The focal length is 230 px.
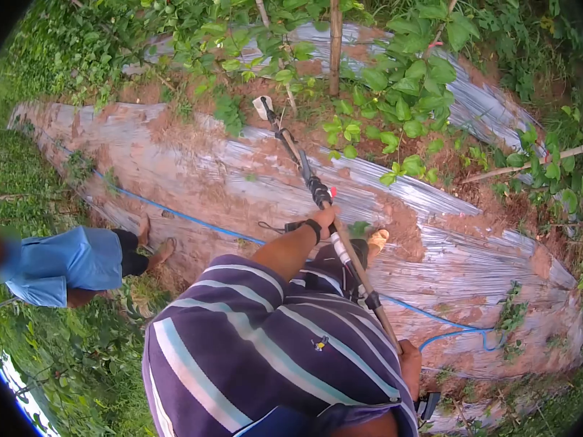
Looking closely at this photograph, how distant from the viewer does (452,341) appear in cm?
107.1

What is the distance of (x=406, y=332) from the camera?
45.55 inches

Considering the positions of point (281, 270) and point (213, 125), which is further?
point (213, 125)

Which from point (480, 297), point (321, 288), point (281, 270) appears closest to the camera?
point (281, 270)

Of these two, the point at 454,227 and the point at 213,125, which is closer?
the point at 454,227

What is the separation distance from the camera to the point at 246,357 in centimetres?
15.4

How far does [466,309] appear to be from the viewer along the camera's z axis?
103.5cm

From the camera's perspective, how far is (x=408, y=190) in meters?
1.11

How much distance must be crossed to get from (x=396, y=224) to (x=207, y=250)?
1163 mm

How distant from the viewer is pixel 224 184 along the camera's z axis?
1397 mm

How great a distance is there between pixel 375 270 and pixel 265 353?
46.89 inches

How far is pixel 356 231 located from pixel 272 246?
82.0cm

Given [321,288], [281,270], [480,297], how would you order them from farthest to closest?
[480,297] → [321,288] → [281,270]

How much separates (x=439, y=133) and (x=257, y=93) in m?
1.18

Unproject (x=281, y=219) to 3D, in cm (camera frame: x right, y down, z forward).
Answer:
(-5.8, 0.6, 133.9)

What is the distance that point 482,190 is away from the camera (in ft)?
3.40

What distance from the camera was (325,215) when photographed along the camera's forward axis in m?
0.63

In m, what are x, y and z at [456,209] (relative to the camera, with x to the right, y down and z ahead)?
(0.974, -0.047, 1.073)

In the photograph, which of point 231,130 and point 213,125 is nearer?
point 231,130

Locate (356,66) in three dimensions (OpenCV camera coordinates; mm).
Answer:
(368, -884, 1054)

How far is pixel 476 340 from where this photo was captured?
104.6cm

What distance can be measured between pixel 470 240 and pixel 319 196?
1.09 metres

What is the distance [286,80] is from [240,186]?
737 millimetres
